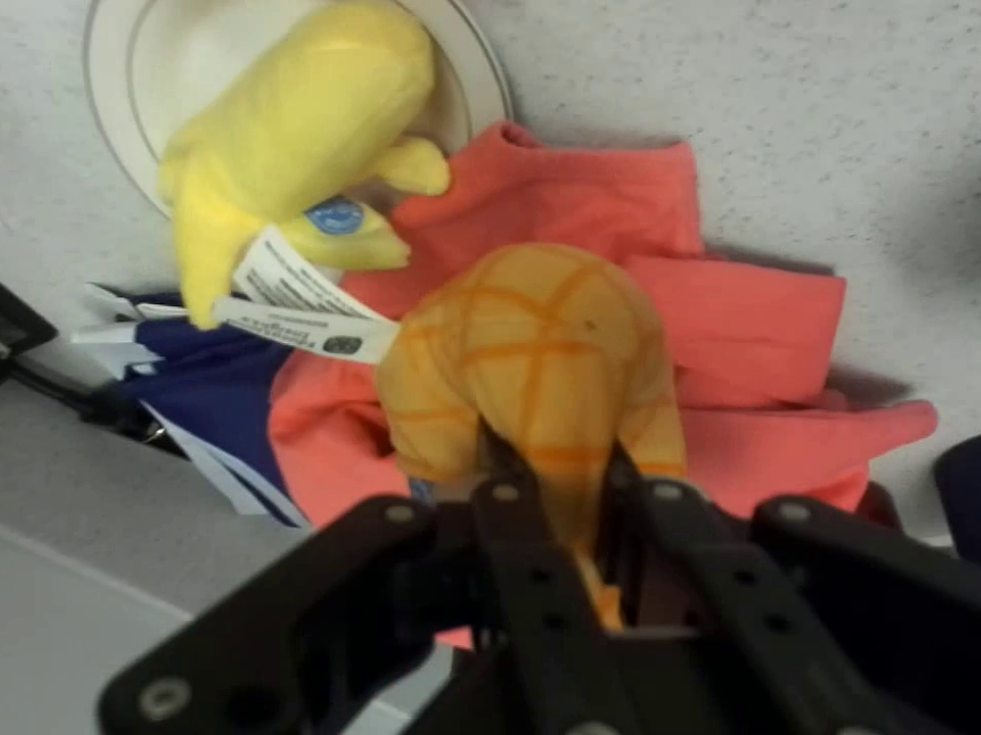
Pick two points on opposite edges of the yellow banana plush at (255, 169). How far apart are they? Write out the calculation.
Real size: about 9.2 cm
Opposite edges: (165, 199), (419, 117)
Size in pixels = sqrt((419 - 165)^2 + (199 - 117)^2) = 267 px
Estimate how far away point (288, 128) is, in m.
0.22
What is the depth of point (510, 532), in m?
0.12
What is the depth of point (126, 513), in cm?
47.0
